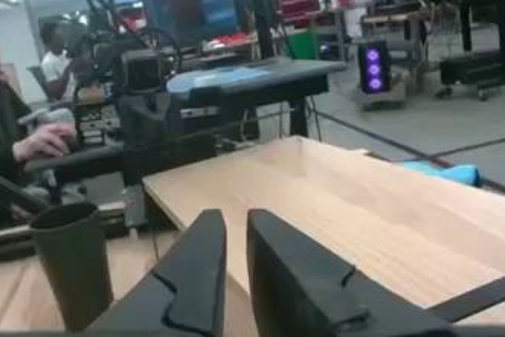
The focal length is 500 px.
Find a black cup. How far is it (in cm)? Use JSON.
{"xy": [67, 231], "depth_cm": 50.4}
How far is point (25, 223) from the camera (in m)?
0.90
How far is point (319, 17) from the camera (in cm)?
531.3
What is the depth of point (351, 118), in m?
4.62
